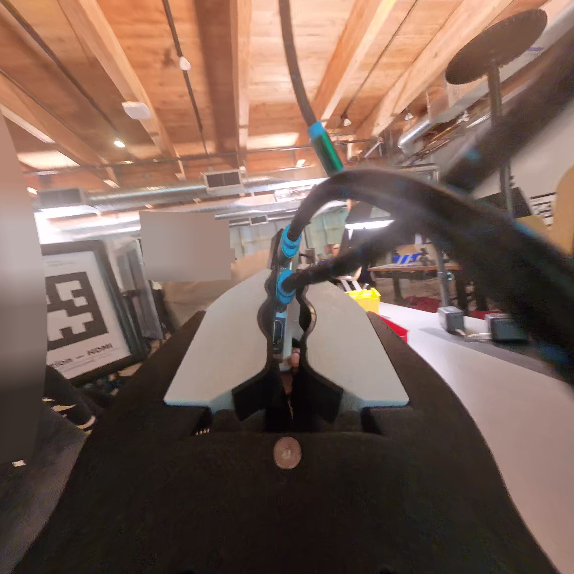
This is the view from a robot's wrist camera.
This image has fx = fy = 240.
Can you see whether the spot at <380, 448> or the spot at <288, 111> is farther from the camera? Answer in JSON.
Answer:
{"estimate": "spot at <288, 111>"}
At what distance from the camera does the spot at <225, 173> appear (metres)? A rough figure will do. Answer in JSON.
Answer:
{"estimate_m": 4.5}
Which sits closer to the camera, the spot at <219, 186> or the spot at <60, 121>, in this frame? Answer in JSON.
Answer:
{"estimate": "spot at <60, 121>"}
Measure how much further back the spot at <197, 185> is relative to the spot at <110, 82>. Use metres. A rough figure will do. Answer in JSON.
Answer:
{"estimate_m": 1.7}
